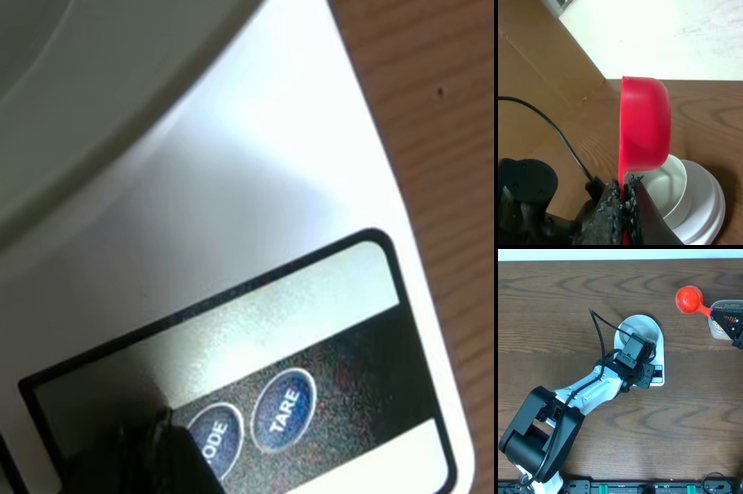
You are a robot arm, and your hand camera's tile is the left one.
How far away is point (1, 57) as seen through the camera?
0.298 feet

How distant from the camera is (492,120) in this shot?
5.65 inches

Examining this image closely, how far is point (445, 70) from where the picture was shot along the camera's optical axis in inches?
5.49

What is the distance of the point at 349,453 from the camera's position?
0.361 feet

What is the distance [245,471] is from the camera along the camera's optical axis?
0.10 metres

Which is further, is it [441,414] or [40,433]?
[441,414]

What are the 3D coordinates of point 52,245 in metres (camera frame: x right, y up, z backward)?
(-0.030, 0.000, -0.088)

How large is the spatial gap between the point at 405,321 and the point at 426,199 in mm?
36

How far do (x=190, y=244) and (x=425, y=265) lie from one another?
0.206ft

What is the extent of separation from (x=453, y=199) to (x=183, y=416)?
0.263 feet

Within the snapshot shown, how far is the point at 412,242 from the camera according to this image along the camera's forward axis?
111 mm

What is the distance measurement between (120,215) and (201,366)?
2.8 cm

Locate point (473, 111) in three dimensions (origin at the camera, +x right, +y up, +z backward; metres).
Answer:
(0.050, 0.030, -0.142)

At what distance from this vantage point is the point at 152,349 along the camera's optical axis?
94mm

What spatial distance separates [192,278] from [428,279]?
0.06 meters

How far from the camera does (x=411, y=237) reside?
0.364ft

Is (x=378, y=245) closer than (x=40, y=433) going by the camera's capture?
No

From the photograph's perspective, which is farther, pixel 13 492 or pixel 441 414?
pixel 441 414

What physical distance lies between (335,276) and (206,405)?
0.104 ft

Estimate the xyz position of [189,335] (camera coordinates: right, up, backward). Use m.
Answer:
(-0.010, -0.015, -0.096)

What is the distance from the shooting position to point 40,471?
8.8 cm
